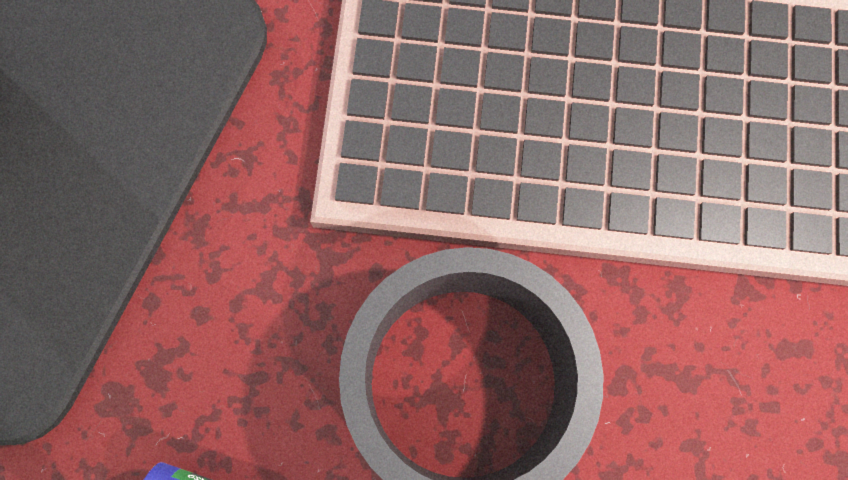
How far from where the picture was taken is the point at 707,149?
33.5cm

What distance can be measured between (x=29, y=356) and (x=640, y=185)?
0.850 feet

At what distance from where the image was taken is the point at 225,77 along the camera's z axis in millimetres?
346

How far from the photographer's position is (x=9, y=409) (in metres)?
0.314

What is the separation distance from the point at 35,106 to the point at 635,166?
258mm

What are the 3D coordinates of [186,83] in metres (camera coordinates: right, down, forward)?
(-0.104, -0.068, 0.345)

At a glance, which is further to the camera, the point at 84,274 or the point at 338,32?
the point at 338,32

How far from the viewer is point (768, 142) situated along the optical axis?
33.6cm

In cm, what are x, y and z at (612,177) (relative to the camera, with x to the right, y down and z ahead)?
(7.9, -2.6, 33.1)

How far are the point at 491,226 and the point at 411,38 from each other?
0.296ft

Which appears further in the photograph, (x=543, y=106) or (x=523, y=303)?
(x=543, y=106)

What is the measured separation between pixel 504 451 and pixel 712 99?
17.3 cm

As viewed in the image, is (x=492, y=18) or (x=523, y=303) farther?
(x=492, y=18)

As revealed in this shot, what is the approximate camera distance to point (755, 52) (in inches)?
13.56

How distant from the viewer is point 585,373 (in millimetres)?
283

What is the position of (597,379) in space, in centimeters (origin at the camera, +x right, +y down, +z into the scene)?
(6.2, 5.0, 28.2)

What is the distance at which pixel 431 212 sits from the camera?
0.330 meters

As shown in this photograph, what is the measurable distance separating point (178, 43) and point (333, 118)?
79 mm

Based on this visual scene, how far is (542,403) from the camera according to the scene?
32.8 centimetres

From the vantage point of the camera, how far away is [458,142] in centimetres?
33.4

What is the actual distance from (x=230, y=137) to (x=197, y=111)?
0.059ft
